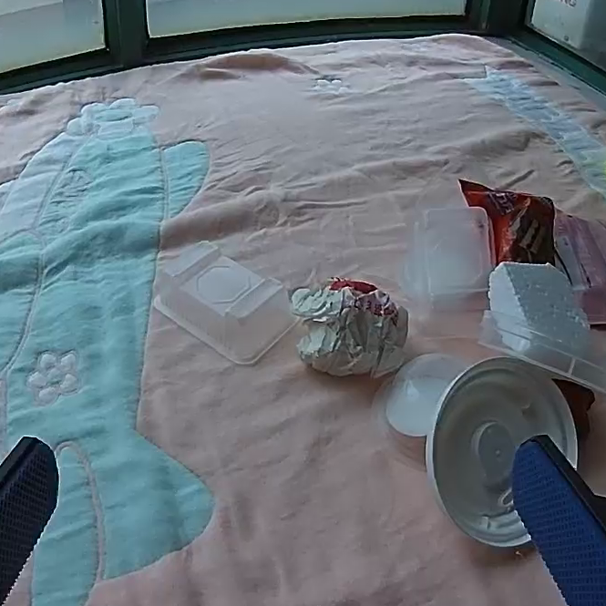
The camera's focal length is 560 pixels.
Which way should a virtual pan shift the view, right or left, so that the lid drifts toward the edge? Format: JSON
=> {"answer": "left"}
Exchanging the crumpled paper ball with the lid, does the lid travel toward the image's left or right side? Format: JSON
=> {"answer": "left"}
